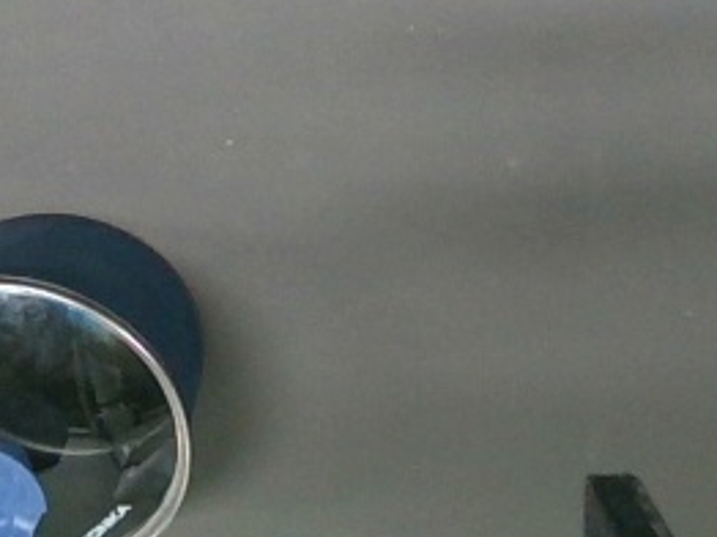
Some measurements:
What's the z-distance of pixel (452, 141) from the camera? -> 53.3 cm
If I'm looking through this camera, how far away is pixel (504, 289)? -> 57.0 cm
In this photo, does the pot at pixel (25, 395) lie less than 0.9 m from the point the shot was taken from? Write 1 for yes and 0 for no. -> 1
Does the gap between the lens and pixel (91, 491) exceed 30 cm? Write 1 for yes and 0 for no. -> 1
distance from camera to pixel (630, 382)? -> 59.5 cm
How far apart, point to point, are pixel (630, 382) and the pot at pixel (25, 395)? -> 31.9 cm
